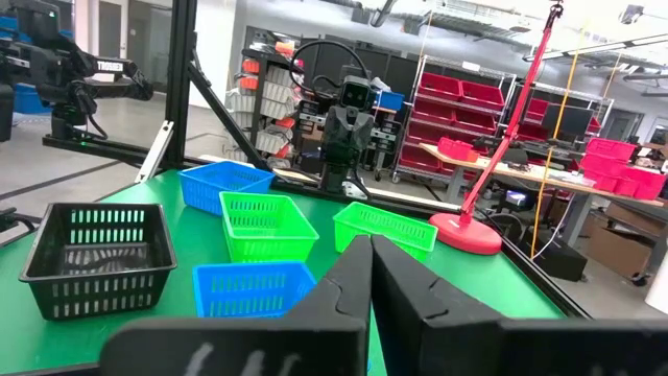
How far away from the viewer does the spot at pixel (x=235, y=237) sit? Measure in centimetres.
39.0
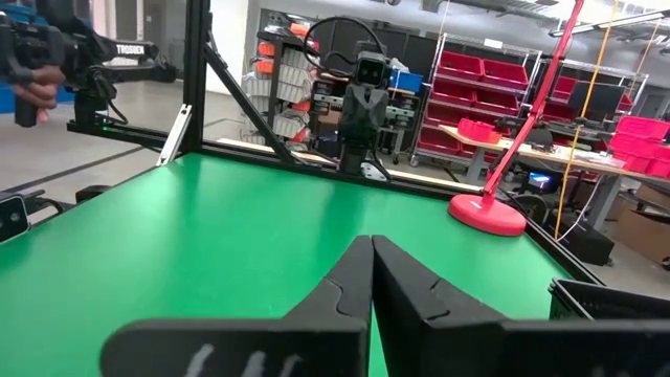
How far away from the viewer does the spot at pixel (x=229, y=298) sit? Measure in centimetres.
33.9
